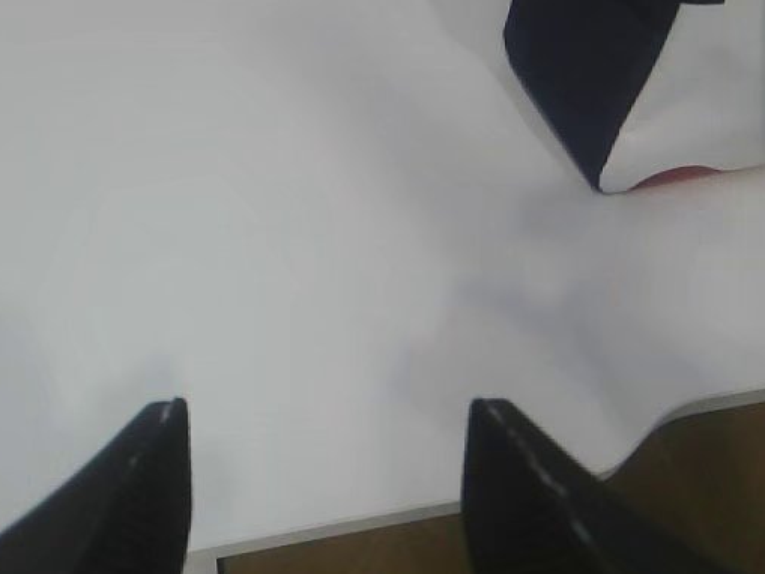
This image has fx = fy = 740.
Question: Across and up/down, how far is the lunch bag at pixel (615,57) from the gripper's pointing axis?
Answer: Right by 0.150 m and up by 0.035 m

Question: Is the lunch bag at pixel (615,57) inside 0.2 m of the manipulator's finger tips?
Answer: No

